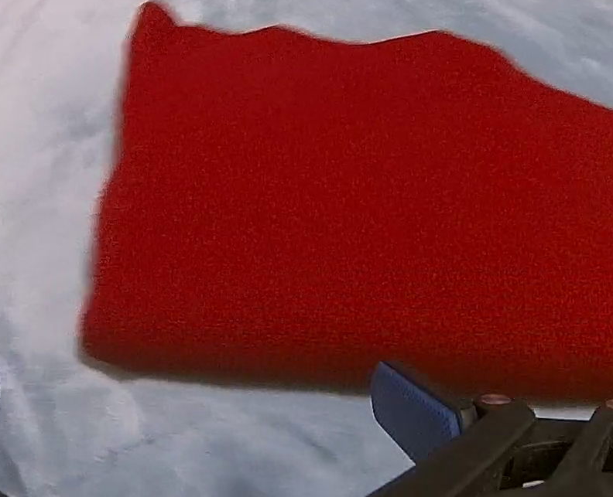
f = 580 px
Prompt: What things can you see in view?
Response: A red piece of fabric, a pale blue and white surface, and part of a dark gripper with a blue fingertip.

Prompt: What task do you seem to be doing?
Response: Folding or handling cloth

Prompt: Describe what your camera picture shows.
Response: A red piece of fabric lies on a pale blue and white surface, with a blue-tipped black gripper reaching in at the bottom right near its lower edge.

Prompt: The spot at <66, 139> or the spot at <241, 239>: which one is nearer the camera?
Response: the spot at <241, 239>

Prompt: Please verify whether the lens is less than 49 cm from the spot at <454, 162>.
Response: yes

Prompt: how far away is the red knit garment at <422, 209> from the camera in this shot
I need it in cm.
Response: 34.0 cm

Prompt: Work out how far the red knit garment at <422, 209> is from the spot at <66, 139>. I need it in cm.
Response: 23.3 cm

